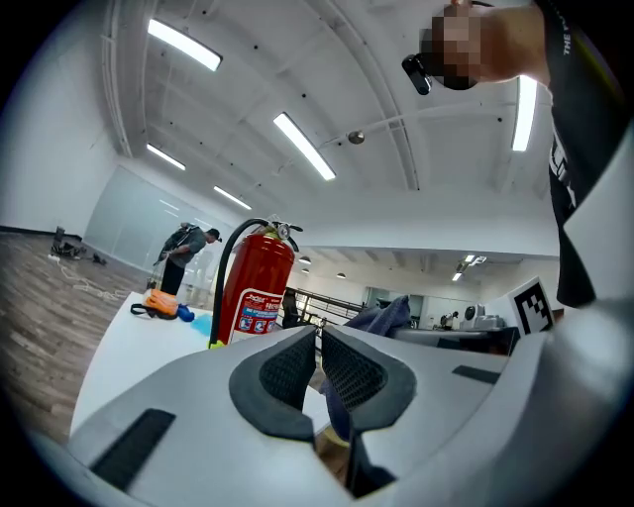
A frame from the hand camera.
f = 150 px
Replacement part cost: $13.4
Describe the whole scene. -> A wide-angle view looks past a pale gripper with dark jaws toward a white table holding a red fire extinguisher, an orange item and some blue items. A person with a blurred face stands close by at the upper right, and another person in a cap leans forward in the background at the left. The room has white walls, a wood-look floor and long ceiling lights.
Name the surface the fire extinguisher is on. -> A white tabletop
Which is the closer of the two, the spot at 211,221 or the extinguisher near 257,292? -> the extinguisher near 257,292
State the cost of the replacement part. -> The replacement part costs $13.4.
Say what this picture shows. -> A gripper with dark textured jaws is held in front of a white table with a red fire extinguisher on it, in a large white room.
